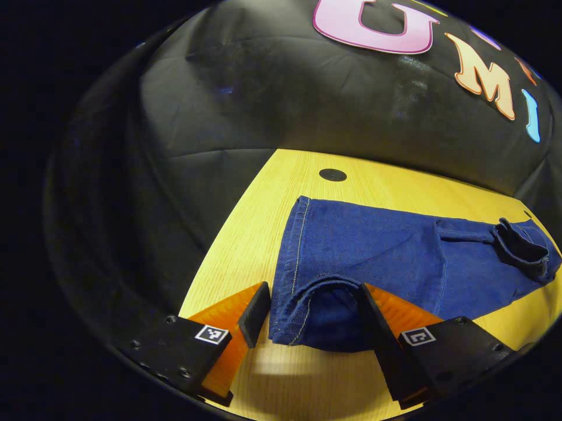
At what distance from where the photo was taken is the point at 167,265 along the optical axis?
0.584 m

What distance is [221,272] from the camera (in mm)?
174

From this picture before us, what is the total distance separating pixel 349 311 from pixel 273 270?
0.085 m

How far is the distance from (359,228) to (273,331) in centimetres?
16.1

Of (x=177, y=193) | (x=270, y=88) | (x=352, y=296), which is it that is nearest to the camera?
(x=352, y=296)

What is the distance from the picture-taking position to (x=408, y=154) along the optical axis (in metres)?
0.387

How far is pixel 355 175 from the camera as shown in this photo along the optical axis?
36.5cm

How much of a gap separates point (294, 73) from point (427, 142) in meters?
0.381

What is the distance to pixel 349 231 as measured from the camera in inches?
8.12

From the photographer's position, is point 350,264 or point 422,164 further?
point 422,164

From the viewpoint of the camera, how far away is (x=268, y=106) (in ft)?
1.252

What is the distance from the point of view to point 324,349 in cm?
9.8

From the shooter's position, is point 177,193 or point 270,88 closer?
point 270,88

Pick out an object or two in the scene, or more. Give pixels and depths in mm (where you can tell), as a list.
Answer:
- yellow wooden table (247,234): 223 mm
- waist (519,246)
- blue jeans (387,257): 168 mm

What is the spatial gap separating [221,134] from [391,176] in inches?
17.16

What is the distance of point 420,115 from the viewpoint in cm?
30.0

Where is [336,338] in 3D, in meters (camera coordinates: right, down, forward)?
(0.035, 0.107, 0.103)

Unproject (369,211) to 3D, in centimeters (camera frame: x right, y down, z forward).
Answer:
(12.0, 0.2, 23.4)
